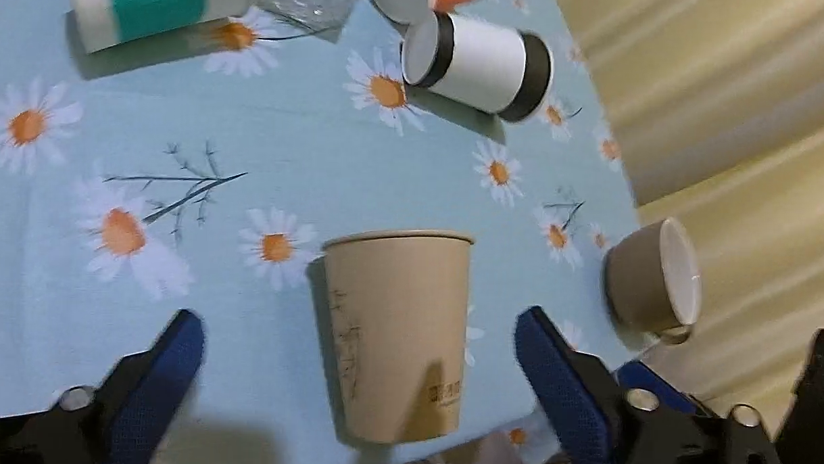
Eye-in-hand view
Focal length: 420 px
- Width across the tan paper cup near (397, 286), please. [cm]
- about 5.5 cm
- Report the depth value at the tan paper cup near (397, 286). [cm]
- about 15.7 cm
